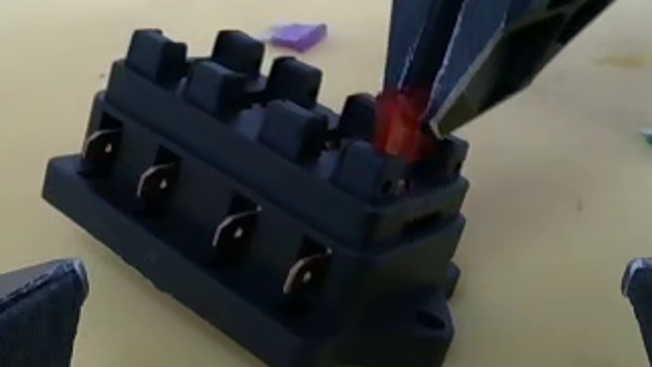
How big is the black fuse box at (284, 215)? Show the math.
Physical size ≈ 7.5 cm
Edge pixels: (89, 118), (447, 296)
Size in pixels = √((447 − 89)² + (296 − 118)²) = 400 px
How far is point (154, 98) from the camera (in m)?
0.15
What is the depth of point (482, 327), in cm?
14.2
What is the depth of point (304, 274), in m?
0.13
